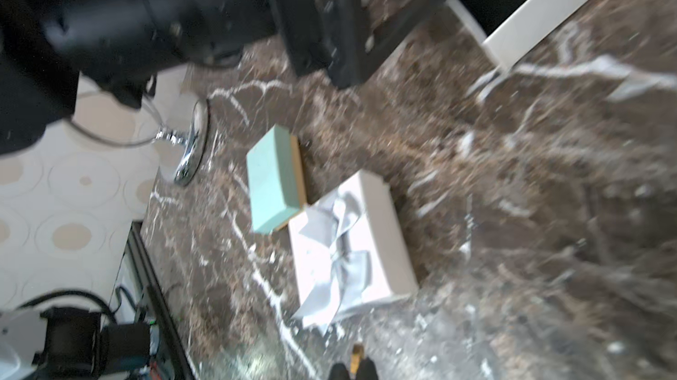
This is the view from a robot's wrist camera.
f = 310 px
Prompt: How long is the teal box @ column 273, row 157, as best you can tell?
Response: 8.5 cm

